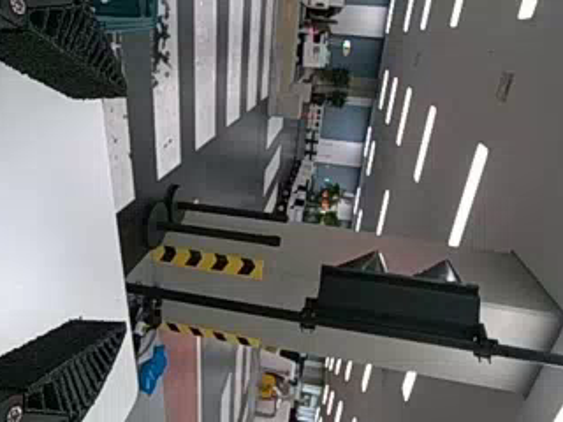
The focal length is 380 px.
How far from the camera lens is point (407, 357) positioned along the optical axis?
268.9cm

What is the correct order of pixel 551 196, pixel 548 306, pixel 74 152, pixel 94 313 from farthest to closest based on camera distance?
1. pixel 551 196
2. pixel 548 306
3. pixel 94 313
4. pixel 74 152

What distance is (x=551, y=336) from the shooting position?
2.432 m

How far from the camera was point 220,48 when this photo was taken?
351.2 cm

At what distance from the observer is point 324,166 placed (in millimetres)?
14969

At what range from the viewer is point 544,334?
2.432 m

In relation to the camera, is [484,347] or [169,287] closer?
[484,347]

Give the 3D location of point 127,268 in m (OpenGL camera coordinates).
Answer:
(-0.957, -0.355, -2.335)

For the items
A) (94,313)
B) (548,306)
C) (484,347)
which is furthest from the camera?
(548,306)

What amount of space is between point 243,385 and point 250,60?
607.4 centimetres

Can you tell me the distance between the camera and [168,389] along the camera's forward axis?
3311mm

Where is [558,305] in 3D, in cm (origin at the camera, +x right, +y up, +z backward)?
(175.8, -59.9, -246.4)

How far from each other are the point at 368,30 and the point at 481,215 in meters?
11.561

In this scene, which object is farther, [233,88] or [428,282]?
[233,88]

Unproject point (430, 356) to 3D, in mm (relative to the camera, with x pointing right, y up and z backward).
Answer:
(1023, -1003, -2660)

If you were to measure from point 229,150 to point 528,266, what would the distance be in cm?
306.4

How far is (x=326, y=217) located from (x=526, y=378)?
8.654 metres

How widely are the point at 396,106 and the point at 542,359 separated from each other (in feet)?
27.891

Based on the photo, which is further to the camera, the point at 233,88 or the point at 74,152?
the point at 233,88

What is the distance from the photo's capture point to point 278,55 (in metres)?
6.461

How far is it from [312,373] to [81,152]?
59.210ft

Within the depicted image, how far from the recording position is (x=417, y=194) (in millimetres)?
6324

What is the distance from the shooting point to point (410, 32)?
890.1 cm
